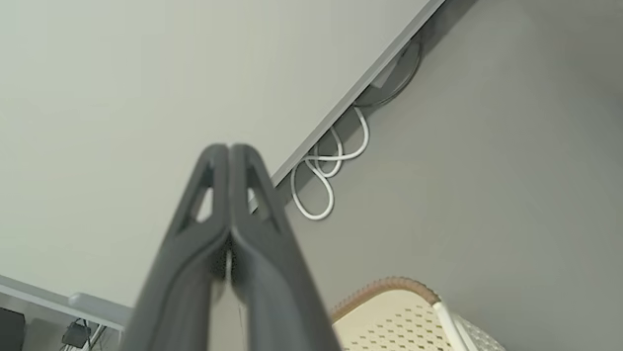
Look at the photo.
I need to know if point (87, 325) is closer than 200 centimetres to the camera.
1) Yes 2) No
-> 1
What is the distance between the camera and point (133, 268)?
1) 134.8 centimetres 2) 91.4 centimetres
-> 2
Which of the two, point (72, 312) or point (428, 78), is further from the camera?
1) point (72, 312) 2) point (428, 78)
-> 1
please estimate depth for point (357, 219)
1) 79.0 centimetres 2) 163.7 centimetres
-> 1
In this picture, how far from the camera is point (589, 166)?
1) 26.8 centimetres 2) 56.5 centimetres 3) 6.0 centimetres 4) 12.7 centimetres
-> 2
